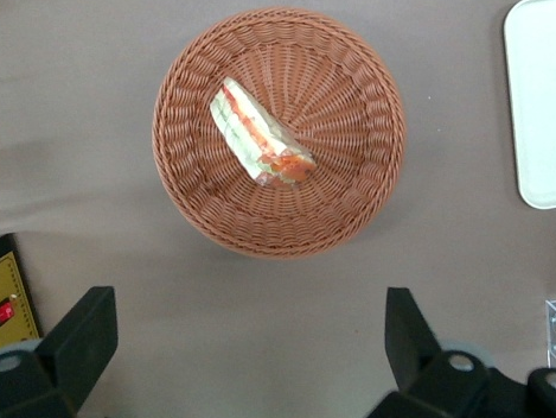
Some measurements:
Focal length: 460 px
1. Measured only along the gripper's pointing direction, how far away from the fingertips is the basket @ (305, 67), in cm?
42.0 cm
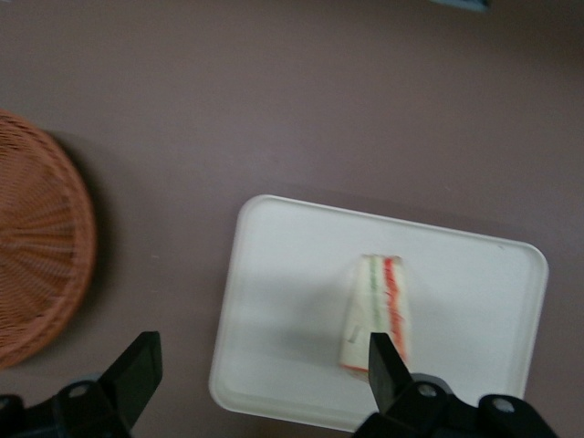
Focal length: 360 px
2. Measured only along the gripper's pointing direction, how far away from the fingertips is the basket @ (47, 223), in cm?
25.7 cm
